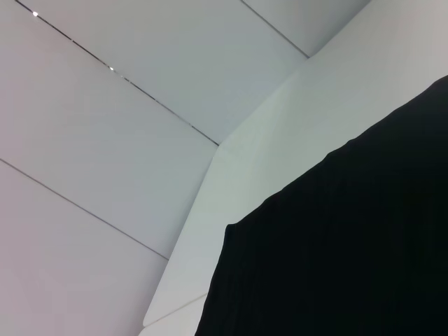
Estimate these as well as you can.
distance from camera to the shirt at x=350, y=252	43.6 centimetres
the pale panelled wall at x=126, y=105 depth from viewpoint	118.4 centimetres
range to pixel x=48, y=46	113.0 centimetres
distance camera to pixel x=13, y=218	91.3 centimetres
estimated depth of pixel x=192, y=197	117.9 centimetres
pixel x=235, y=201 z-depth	86.3 centimetres
